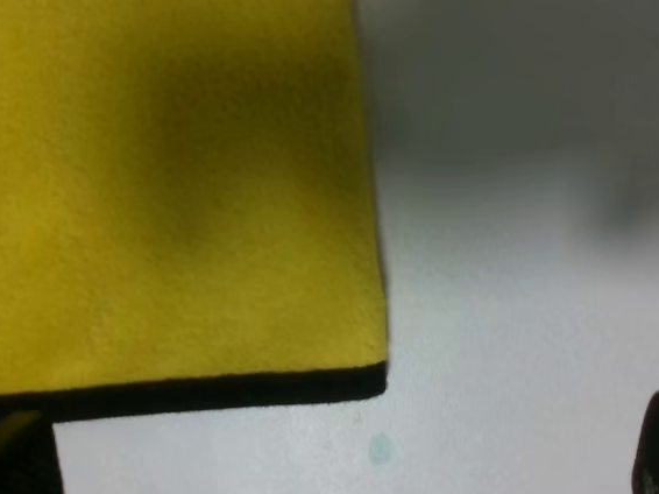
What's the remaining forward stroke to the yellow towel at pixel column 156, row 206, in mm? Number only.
68
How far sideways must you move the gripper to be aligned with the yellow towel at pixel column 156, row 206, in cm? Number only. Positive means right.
-4.3
